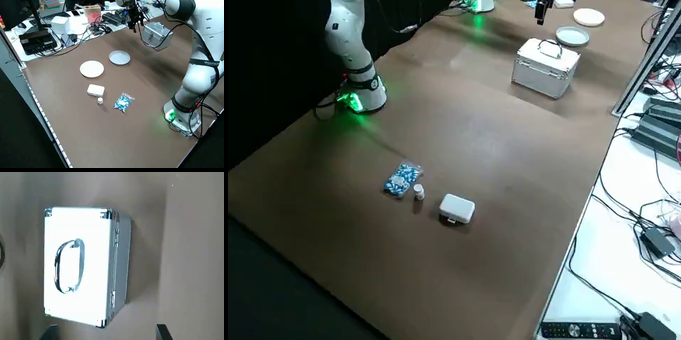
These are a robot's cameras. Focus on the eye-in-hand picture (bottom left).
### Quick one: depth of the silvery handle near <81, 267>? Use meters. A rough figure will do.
0.40 m

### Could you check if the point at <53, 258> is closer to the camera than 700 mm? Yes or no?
yes

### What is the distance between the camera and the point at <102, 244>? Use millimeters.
383 mm

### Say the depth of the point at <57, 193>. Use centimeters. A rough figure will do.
59 cm

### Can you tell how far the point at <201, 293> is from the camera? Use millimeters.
466 mm

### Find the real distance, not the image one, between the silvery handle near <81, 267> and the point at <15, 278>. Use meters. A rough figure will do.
0.38 m

